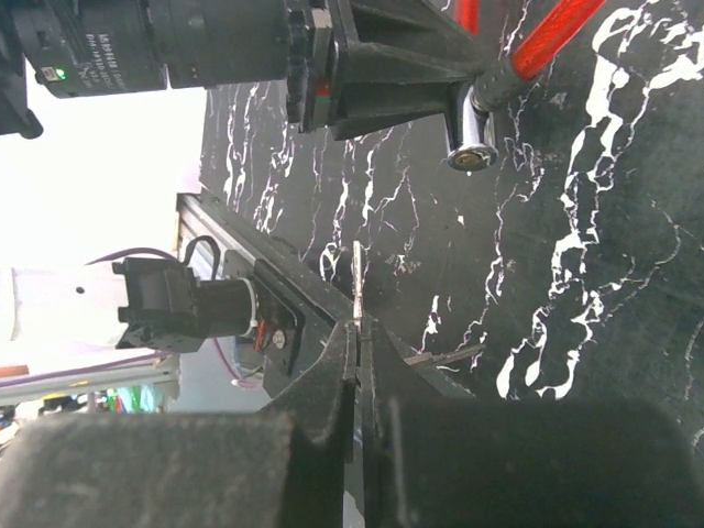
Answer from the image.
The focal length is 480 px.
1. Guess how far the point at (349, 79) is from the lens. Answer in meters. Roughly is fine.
0.21m.
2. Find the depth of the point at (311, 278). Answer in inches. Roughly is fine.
17in.
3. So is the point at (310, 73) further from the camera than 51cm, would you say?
No.
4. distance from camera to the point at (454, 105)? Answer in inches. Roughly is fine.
9in.
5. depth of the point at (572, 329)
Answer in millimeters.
233mm.
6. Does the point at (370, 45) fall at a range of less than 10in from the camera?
Yes.
